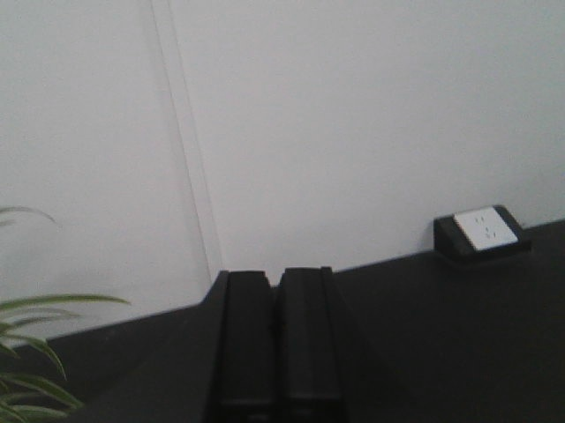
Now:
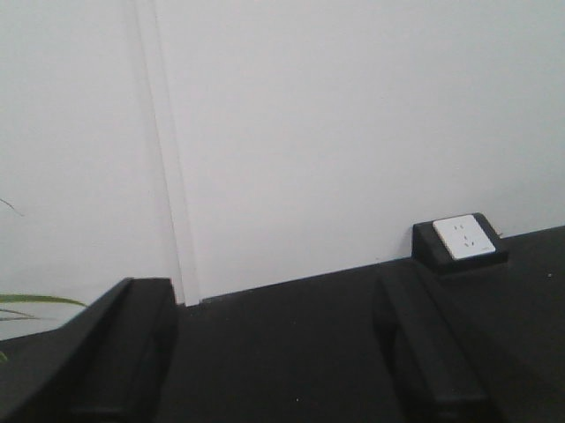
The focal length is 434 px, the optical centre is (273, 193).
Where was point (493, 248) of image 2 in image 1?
[515, 239]
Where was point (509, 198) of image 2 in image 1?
[531, 188]
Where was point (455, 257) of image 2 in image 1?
[477, 248]
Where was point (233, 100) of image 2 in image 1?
[253, 107]
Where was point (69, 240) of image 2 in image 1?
[106, 244]
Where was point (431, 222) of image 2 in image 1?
[451, 216]
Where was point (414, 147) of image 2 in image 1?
[431, 142]
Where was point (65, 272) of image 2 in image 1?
[104, 275]
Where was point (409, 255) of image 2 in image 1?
[431, 248]
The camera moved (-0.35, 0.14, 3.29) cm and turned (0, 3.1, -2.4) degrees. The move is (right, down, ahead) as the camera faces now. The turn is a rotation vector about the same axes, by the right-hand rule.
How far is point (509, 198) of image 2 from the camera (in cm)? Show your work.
Same point in image 1: (531, 188)
Lens distortion: small
Without the rotation = (531, 188) rotated by (0, -3.1, 2.4) degrees = (500, 198)
Parallax in x = 500 − 509 = -9 px, too small to triangulate
Depth ≈ 89.5 cm
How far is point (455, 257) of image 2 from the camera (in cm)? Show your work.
Same point in image 1: (477, 248)
Lens distortion: small
Without the rotation = (477, 248) rotated by (0, -3.1, 2.4) degrees = (447, 255)
Parallax in x = 447 − 455 = -8 px, too small to triangulate
Depth ≈ 79.2 cm
